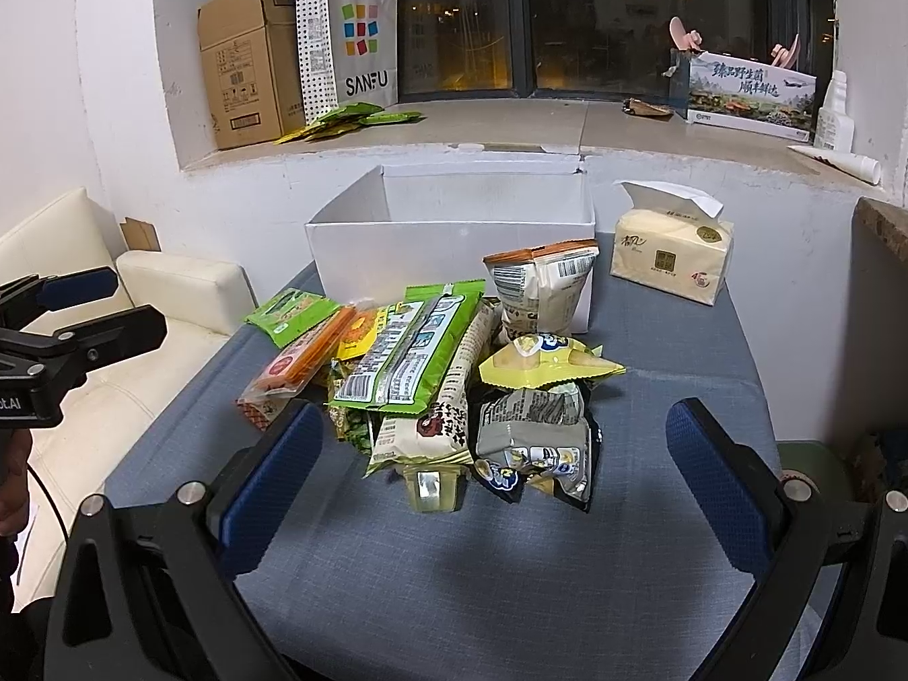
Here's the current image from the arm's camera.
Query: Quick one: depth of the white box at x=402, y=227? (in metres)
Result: ~0.371 m.
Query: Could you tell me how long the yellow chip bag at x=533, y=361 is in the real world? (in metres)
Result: ~0.084 m.
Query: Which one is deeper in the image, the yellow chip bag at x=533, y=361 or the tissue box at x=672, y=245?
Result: The tissue box.
